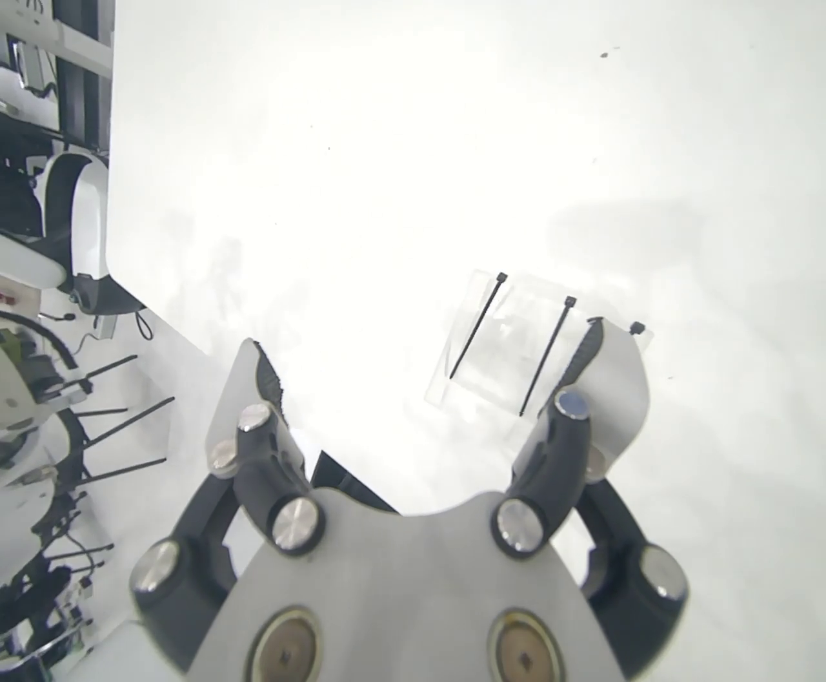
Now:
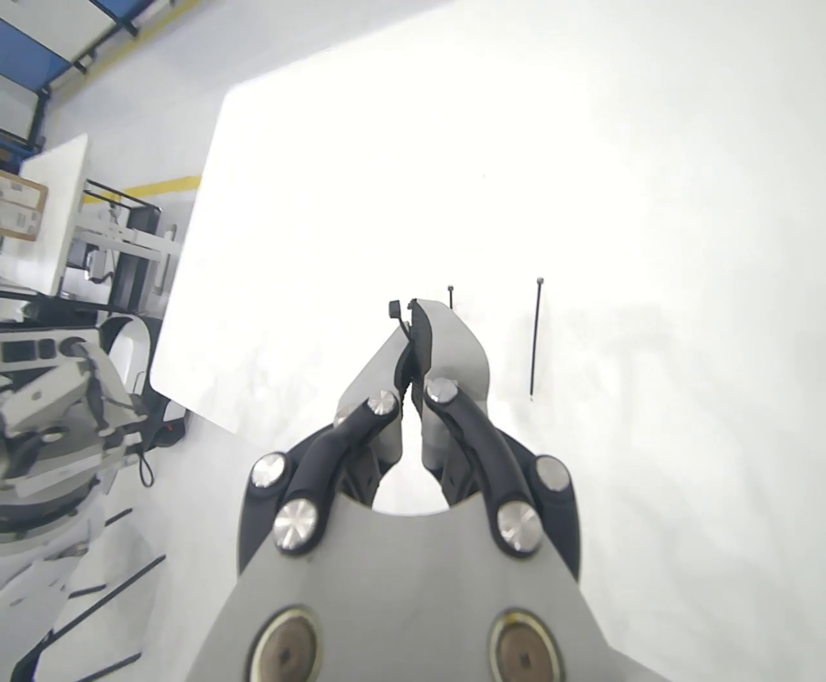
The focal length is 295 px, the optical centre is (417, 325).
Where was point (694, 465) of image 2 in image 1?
[736, 549]
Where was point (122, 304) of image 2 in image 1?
[77, 133]
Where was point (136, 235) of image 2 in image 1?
[65, 35]
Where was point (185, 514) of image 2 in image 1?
[187, 368]
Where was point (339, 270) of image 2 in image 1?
[335, 178]
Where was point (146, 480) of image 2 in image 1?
[145, 334]
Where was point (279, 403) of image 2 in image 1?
[255, 337]
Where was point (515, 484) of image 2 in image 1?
on the gripper
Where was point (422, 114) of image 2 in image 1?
out of view
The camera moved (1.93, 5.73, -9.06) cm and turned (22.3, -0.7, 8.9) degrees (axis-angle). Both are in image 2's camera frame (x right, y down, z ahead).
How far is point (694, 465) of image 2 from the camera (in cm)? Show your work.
In image 1: (736, 549)
Lens distortion: small
Corrected for the turn = (736, 549) rotated by (-22.3, 0.7, -8.9) degrees = (966, 731)
Shift in x = 966 - 694 = 272 px
Pixels from centre = 966 - 417 = 549 px
Depth = (focal length · move right - pixels from centre · move ahead) / shift = (295 · 1.93 - 549 · (-9.06)) / 272 = (569.35 - (-4973.94)) / 272 = 5543.29 / 272 = 20.4 cm
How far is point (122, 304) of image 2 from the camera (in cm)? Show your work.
In image 1: (77, 133)
Lens distortion: too large to triangulate
Depth ≈ 172.1 cm
